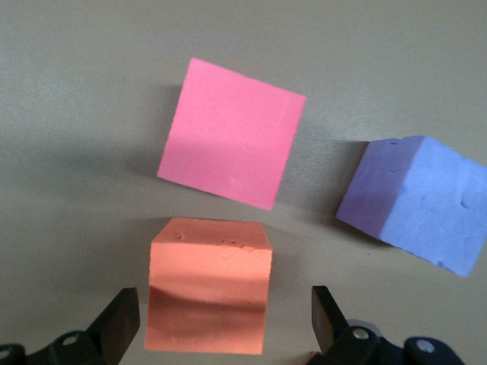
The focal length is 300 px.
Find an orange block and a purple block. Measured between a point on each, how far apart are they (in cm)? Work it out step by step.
Orange block: at (208, 293), depth: about 14.7 cm
Purple block: at (415, 201), depth: about 15.4 cm
Gap across the image: about 11.6 cm
Depth gap = 15.4 - 14.7 = 0.7 cm
Total distance = sqrt(gap across the image^2 + depth gap^2) = sqrt(11.6^2 + 0.7^2) = 11.6 cm
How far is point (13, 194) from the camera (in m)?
0.19
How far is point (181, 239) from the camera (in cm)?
15.2
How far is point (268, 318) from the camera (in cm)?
21.6
